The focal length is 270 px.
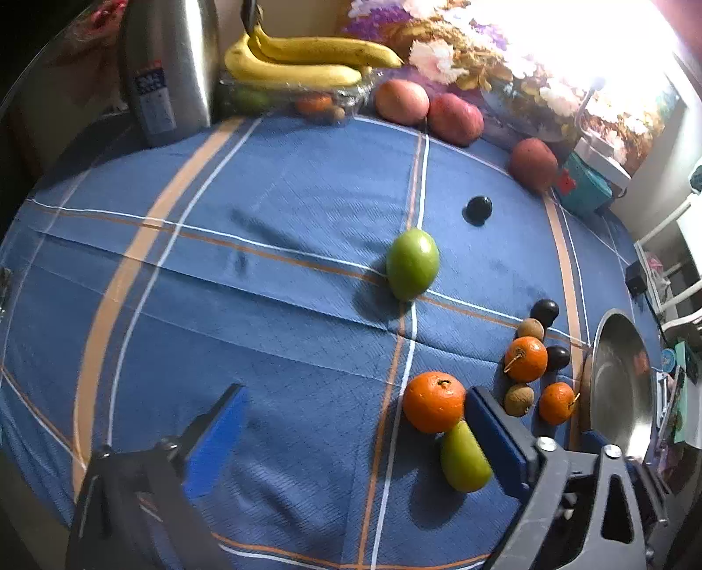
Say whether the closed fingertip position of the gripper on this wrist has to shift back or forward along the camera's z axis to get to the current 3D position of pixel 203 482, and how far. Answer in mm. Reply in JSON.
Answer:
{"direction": "back", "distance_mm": 68}

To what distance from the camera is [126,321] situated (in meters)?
0.15

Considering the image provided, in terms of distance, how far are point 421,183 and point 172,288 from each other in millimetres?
246

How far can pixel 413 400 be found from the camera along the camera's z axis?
0.15 meters

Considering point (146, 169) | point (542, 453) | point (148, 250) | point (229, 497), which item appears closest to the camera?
point (542, 453)

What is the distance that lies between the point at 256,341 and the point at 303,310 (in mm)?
38

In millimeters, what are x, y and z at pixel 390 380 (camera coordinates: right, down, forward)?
(23, 47, 171)

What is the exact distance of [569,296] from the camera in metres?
0.24

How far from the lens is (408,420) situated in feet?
0.53

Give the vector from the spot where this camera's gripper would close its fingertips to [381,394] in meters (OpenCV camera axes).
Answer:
(0.017, 0.020, 0.036)

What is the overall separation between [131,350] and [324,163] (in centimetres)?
23.3

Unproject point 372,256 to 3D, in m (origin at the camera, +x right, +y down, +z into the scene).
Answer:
(0.013, -0.040, 0.202)

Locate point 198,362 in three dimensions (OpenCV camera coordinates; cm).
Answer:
(-10.1, 3.5, 15.0)

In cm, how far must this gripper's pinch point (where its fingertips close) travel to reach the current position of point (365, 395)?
4.0

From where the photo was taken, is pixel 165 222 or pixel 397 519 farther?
pixel 165 222

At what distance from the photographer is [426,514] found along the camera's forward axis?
139 millimetres

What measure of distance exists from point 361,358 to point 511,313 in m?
0.14

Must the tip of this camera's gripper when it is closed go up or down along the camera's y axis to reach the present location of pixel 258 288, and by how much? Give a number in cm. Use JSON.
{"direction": "up", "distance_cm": 4.8}

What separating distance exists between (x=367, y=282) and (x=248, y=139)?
210 millimetres

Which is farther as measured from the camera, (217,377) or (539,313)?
(539,313)

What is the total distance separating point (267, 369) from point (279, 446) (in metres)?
0.05

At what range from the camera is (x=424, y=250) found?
6.85 inches

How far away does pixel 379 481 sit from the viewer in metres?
0.14

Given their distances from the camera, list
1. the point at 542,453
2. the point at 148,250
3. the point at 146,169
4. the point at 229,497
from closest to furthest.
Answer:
the point at 542,453 < the point at 229,497 < the point at 148,250 < the point at 146,169

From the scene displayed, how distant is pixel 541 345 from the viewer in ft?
0.56

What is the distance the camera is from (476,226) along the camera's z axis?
0.790 ft

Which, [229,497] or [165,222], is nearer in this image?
[229,497]
